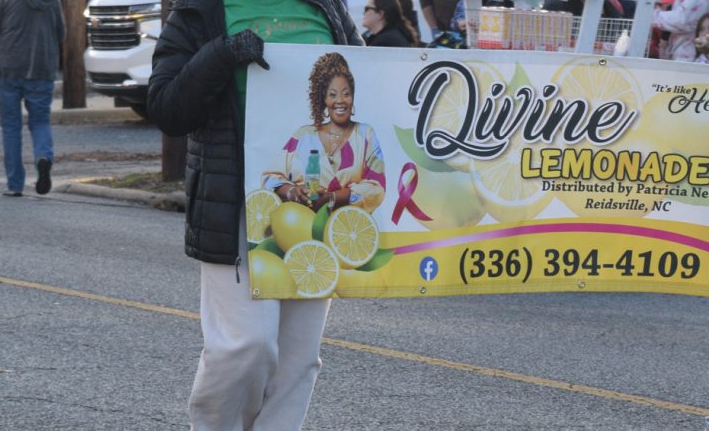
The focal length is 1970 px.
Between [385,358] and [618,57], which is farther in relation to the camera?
[385,358]

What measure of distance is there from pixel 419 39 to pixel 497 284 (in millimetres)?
8273

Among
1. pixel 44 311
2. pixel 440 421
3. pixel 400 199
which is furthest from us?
pixel 44 311

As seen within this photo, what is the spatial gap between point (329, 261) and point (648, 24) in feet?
19.3

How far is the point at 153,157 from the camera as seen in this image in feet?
55.8

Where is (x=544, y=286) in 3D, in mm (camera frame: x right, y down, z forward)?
(519, 194, 5385)

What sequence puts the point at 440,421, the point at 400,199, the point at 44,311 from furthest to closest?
the point at 44,311 → the point at 440,421 → the point at 400,199

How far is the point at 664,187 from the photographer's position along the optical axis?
545cm

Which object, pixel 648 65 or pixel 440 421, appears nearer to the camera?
pixel 648 65

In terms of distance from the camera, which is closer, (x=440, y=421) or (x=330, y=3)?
(x=330, y=3)

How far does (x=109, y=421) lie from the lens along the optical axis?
7.13 m

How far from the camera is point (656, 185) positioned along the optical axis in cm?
544

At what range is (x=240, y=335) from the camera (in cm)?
540

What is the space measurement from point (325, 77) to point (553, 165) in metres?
0.68

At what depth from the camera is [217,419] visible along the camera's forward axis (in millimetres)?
5551

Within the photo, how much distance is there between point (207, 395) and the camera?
5.51 m

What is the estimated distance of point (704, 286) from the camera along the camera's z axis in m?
5.54

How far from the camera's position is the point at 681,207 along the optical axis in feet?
17.9

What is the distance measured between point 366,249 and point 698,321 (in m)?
4.79

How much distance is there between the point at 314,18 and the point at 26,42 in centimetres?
916

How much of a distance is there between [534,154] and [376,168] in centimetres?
44

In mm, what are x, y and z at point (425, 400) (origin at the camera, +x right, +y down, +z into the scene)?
(274, 714, 7601)

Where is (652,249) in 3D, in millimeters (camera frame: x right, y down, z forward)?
(822, 94, 5440)
